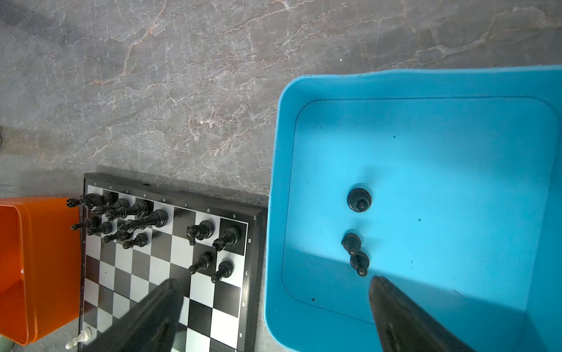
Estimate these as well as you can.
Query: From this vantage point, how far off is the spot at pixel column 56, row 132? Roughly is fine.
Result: It's roughly 33 cm from the lens.
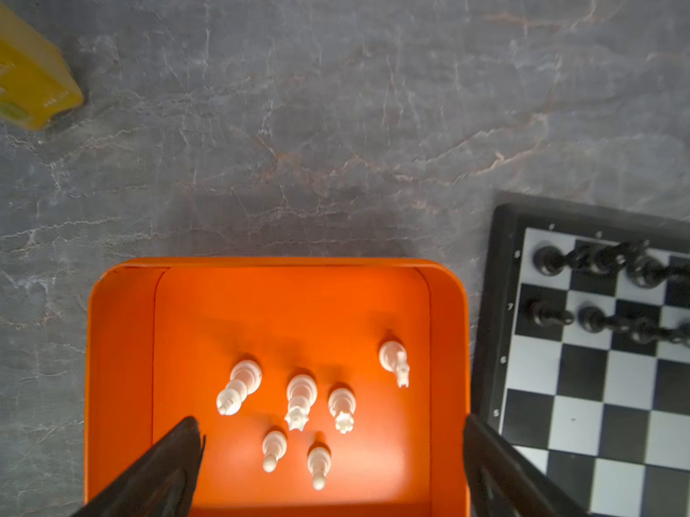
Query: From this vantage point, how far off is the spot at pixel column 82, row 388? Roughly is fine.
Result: It's roughly 19 cm from the lens.
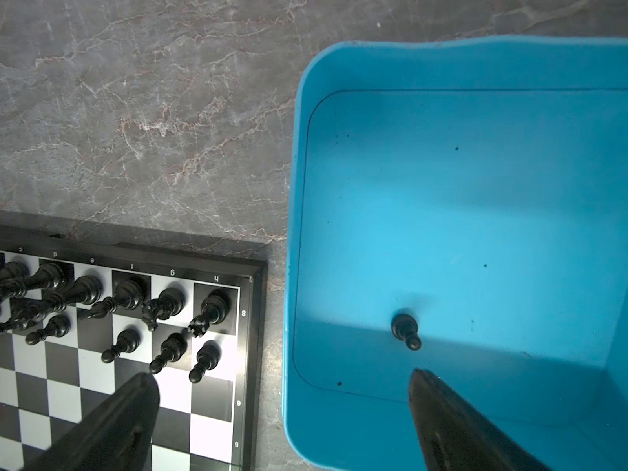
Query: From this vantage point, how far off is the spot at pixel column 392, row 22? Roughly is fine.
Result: It's roughly 16 cm from the lens.
